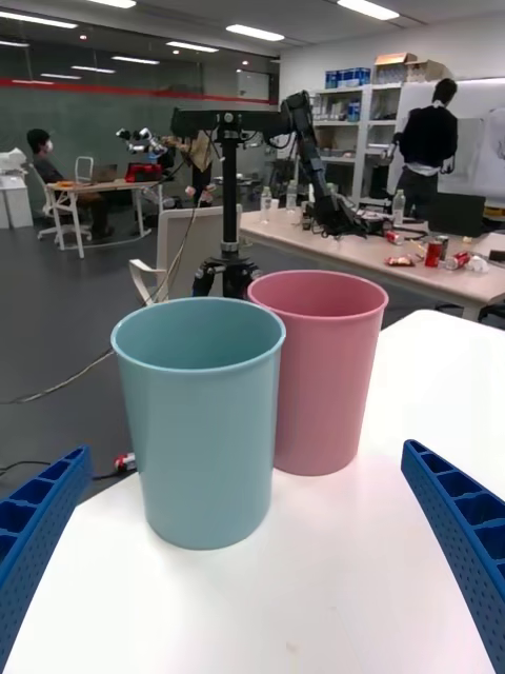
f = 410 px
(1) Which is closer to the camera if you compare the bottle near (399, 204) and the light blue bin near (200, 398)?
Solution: Closer: the light blue bin
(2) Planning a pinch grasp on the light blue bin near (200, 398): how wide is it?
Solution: 139 millimetres, roughly.
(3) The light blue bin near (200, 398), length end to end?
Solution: It's 267 millimetres long.
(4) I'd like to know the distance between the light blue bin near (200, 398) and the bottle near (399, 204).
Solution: That's roughly 2406 millimetres.
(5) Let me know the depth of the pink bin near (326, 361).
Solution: The camera is 444 millimetres from the pink bin near (326, 361).
